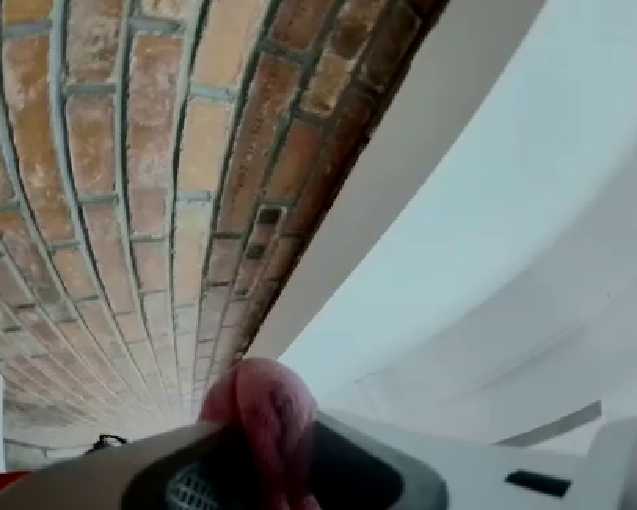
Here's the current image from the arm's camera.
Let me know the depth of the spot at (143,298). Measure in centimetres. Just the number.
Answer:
33.7
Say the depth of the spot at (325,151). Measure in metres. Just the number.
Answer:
0.315
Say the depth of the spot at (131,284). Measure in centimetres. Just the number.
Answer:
30.3
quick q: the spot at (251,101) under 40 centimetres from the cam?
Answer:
Yes.
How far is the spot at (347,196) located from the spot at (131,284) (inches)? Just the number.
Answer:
13.9
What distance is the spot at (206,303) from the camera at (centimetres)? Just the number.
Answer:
43.3
